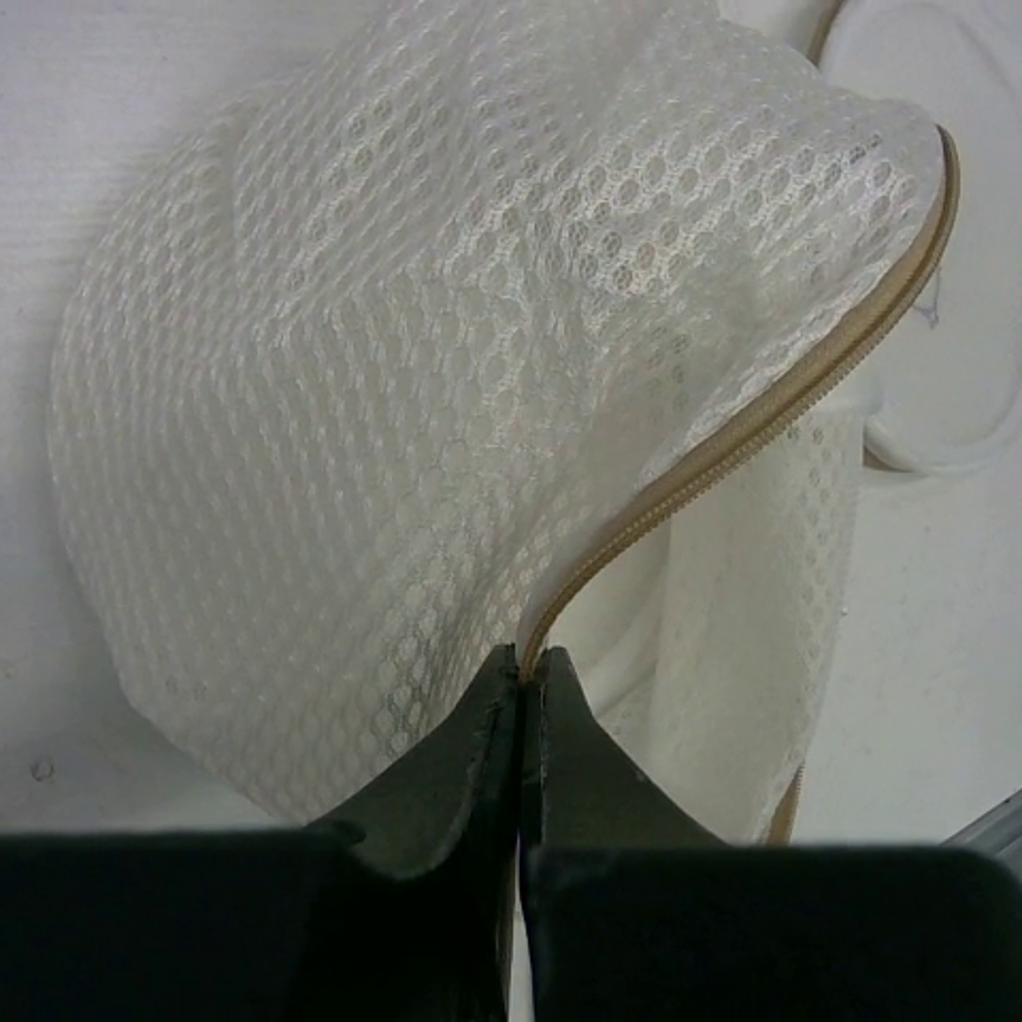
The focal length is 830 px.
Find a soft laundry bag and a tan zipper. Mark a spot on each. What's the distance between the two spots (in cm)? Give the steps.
Soft laundry bag: at (501, 275), depth ≈ 15.0 cm
Tan zipper: at (865, 324), depth ≈ 13.3 cm
Difference in the image plane ≈ 6.1 cm
Depth difference = 15.0 − 13.3 = 1.7 cm
Distance = √(difference in the image plane² + depth difference²) = √(6.1² + 1.7²) = 6.3 cm
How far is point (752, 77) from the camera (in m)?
0.15
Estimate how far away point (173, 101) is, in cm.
15.6
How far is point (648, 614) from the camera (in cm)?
22.4
